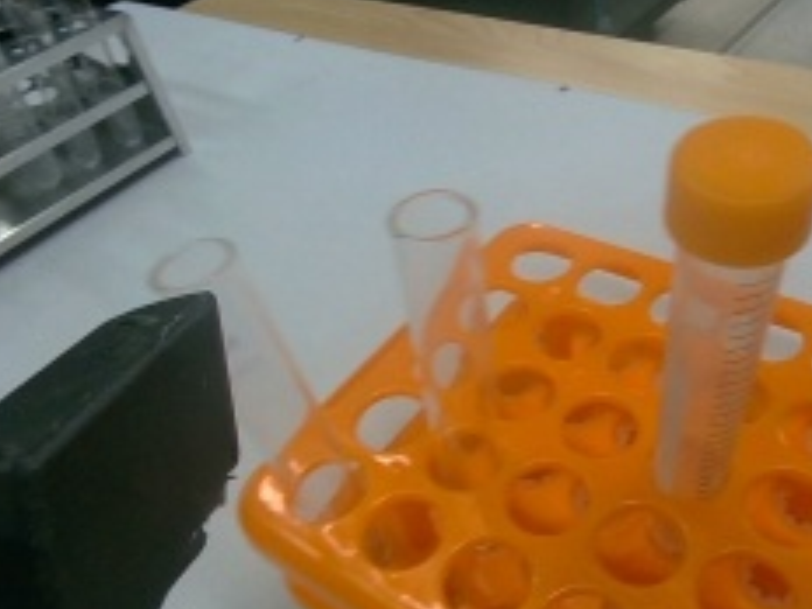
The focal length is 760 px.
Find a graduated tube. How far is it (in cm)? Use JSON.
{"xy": [432, 218], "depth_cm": 13.1}
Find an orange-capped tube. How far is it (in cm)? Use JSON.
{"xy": [747, 169], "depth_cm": 10.1}
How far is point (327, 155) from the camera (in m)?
0.377
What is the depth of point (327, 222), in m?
0.336
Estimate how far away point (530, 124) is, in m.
0.374
